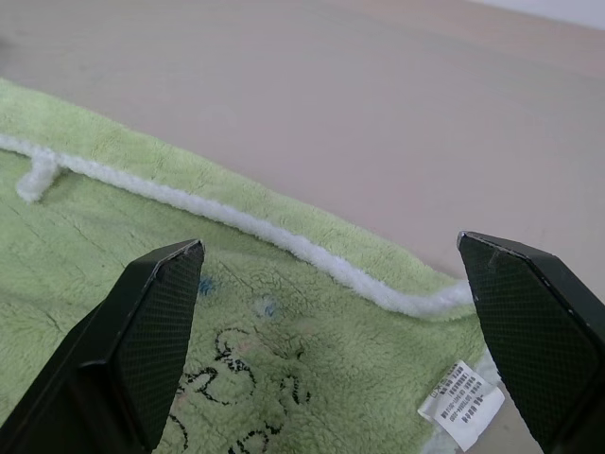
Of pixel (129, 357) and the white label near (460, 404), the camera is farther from the white label near (460, 404).
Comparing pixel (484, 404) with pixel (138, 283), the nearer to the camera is pixel (138, 283).
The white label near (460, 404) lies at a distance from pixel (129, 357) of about 0.112 m.
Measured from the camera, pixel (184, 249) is 0.093 m away.
